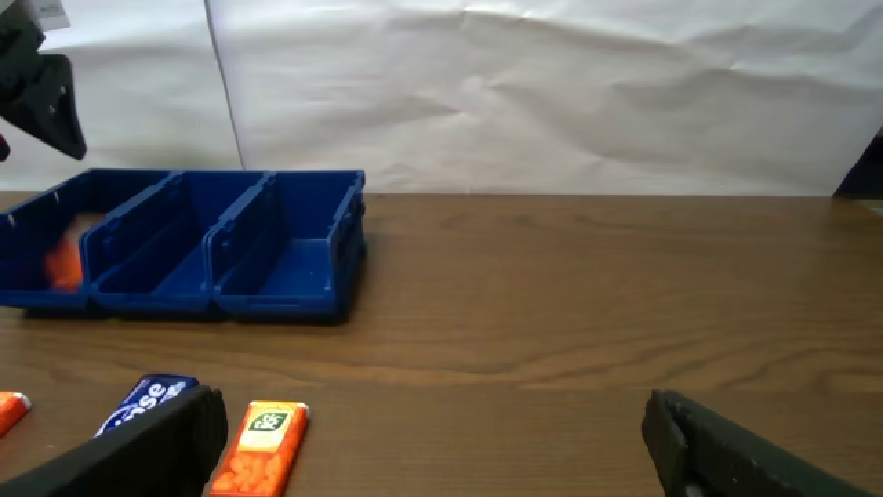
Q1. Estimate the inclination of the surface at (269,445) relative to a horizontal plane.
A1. 4 degrees

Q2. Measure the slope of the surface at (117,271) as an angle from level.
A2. 83 degrees

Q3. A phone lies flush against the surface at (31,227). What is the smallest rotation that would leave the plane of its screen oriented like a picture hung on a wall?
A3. 3 degrees

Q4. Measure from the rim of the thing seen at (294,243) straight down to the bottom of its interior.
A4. 7.9 centimeters

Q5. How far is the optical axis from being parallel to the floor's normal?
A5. 60 degrees

